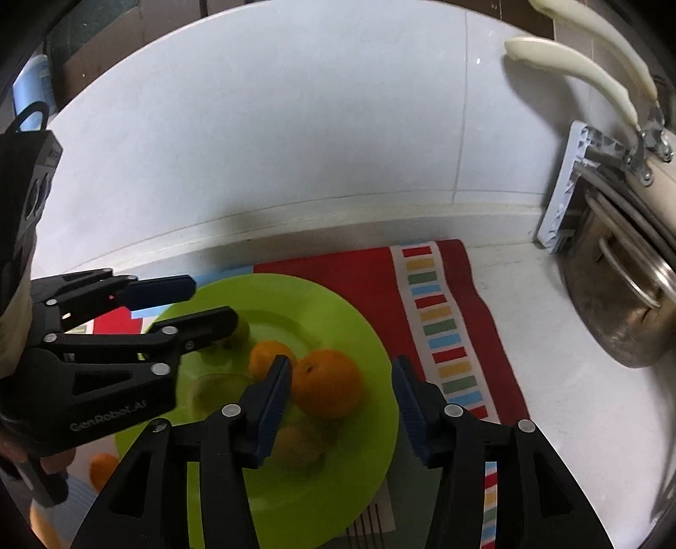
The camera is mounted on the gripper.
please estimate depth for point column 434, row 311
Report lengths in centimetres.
20 centimetres, roughly.
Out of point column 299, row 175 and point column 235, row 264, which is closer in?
Point column 299, row 175 is in front.
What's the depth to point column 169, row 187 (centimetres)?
The depth is 18 centimetres.
